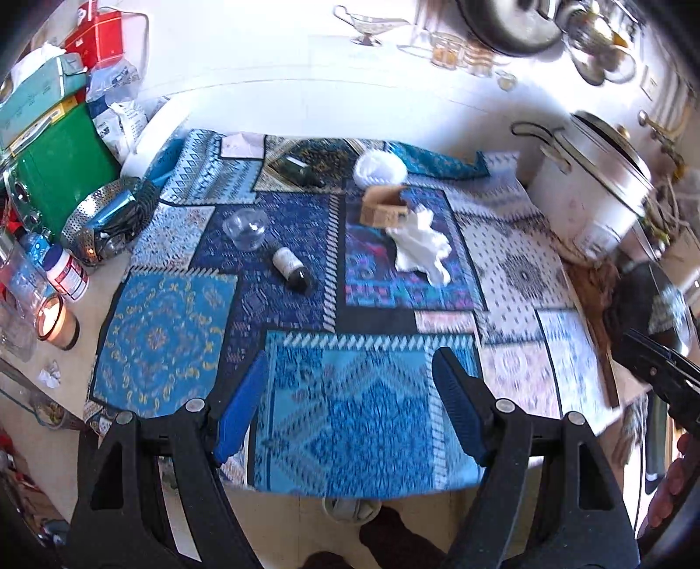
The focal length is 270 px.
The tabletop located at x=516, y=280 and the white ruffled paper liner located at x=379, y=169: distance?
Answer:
11.0 inches.
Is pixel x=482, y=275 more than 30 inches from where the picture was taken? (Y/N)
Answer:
N.
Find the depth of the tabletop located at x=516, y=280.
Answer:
14.6 inches.
